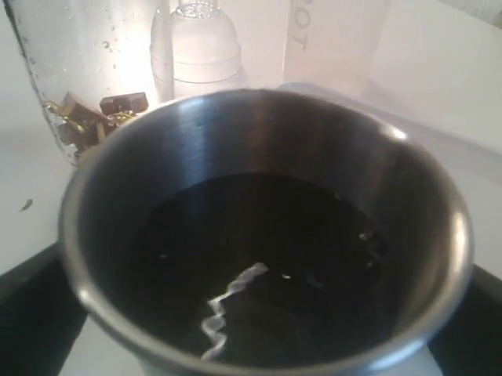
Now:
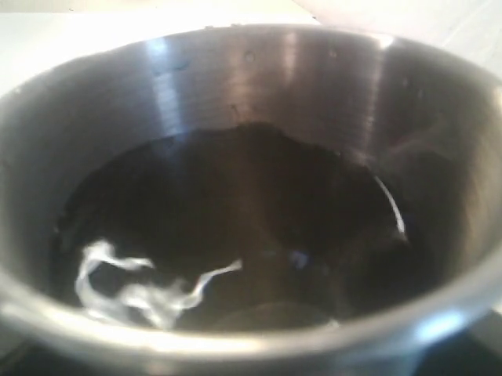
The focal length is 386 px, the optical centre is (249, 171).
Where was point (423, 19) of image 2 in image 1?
out of view
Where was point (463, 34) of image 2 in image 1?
out of view
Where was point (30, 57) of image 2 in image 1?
out of view
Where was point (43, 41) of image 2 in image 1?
out of view
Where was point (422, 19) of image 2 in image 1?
out of view
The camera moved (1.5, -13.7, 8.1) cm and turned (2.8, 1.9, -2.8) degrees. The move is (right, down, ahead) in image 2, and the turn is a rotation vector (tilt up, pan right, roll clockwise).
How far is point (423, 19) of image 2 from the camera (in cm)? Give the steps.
Same point in image 1: out of view, so can't triangulate
Depth ≈ 63.5 cm
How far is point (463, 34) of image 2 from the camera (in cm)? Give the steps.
Same point in image 1: out of view, so can't triangulate
Depth ≈ 57.2 cm
